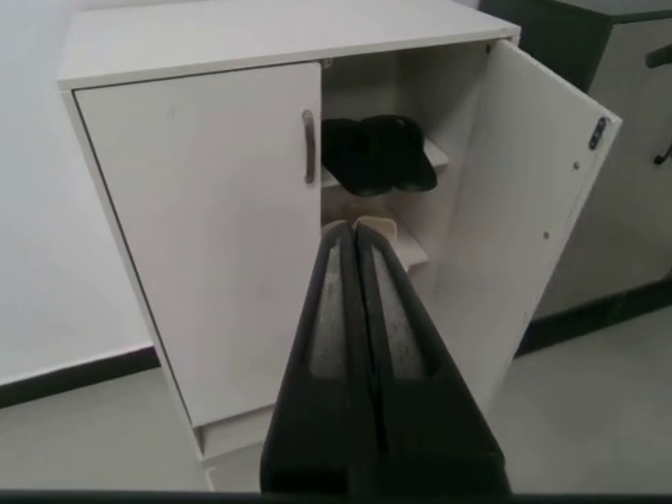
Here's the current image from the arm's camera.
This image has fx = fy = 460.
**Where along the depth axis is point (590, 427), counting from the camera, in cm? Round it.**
Around 99 cm

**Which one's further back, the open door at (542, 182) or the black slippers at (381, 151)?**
The black slippers

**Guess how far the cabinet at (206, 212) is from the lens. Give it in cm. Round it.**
Around 52 cm

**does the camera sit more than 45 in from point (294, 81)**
No

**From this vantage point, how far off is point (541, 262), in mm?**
Around 614 mm

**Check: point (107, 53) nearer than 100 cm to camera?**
Yes

